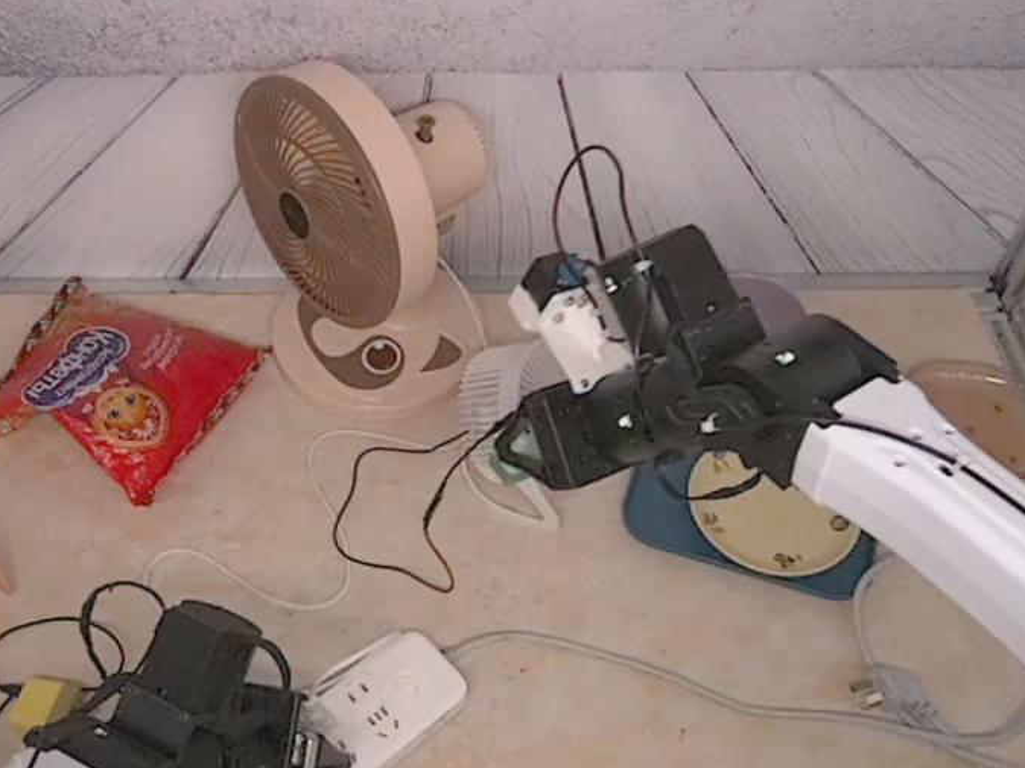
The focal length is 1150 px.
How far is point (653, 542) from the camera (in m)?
1.012
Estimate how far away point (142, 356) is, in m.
1.095
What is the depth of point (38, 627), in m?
0.979
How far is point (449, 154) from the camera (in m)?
1.058
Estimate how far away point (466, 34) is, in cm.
105.4
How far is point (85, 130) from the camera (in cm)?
112.3
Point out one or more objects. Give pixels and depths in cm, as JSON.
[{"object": "red candy bag", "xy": [139, 390], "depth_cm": 106.3}, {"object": "beige desk fan", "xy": [352, 193], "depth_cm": 92.6}]
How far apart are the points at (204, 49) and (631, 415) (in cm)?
59.1
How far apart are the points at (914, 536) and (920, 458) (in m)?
0.036
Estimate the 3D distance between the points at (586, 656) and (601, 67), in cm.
53.7
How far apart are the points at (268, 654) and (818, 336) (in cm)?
38.3
